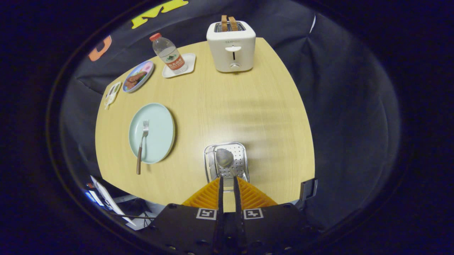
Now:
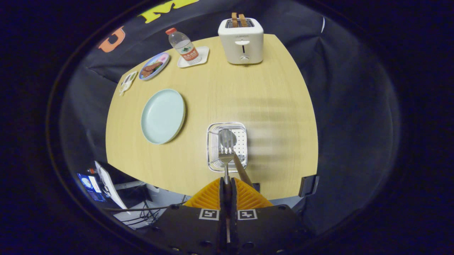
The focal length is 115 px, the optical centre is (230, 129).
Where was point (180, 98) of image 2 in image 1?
[168, 113]
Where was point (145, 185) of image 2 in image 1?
[143, 199]
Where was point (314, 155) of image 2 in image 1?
[311, 160]
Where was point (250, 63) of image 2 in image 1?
[240, 70]
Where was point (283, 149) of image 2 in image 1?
[280, 159]
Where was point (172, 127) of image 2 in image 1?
[163, 146]
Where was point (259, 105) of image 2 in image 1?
[252, 116]
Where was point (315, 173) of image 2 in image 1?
[313, 176]
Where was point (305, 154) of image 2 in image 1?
[302, 160]
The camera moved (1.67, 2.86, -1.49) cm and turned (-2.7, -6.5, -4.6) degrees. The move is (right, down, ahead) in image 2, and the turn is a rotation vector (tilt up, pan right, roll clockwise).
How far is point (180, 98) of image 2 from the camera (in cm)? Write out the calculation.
In image 1: (168, 113)
Lens distortion: too large to triangulate
Estimated depth: about 33.2 cm
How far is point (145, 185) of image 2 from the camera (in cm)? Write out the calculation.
In image 1: (143, 199)
Lens distortion: too large to triangulate
Estimated depth: about 113.6 cm
